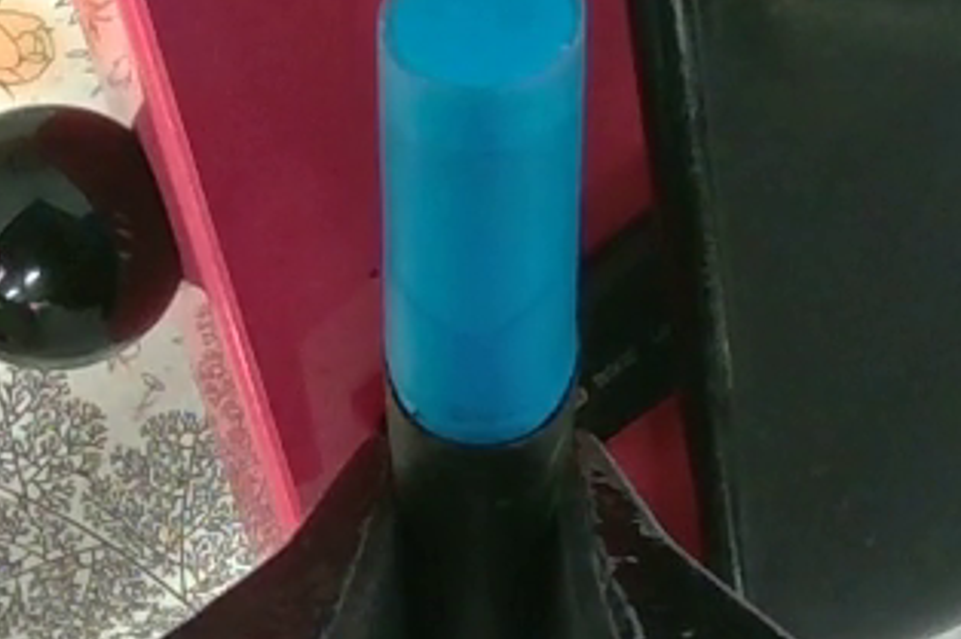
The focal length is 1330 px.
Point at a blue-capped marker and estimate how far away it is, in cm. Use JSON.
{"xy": [485, 16], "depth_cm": 9.1}
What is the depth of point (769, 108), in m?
0.147
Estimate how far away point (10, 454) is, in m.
0.313
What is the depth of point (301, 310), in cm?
14.5
